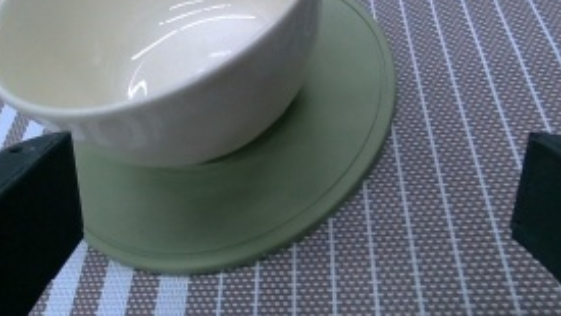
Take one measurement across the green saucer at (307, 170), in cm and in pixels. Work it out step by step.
True size ≈ 13.7 cm
Edges: (96, 246), (393, 63)
Size in the image = √((393 − 96)² + (246 − 63)²) = 349 px
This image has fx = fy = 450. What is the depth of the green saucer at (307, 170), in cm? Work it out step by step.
Distance from the camera = focal length × true size / size in the image = 450 × 13.7 / 349 = 17.7 cm
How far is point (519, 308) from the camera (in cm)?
12.4
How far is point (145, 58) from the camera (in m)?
0.206
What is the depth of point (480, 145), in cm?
15.5
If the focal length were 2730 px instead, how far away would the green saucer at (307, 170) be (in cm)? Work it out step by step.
Distance from the camera = focal length × true size / size in the image = 2730 × 13.7 / 349 = 107.2 cm
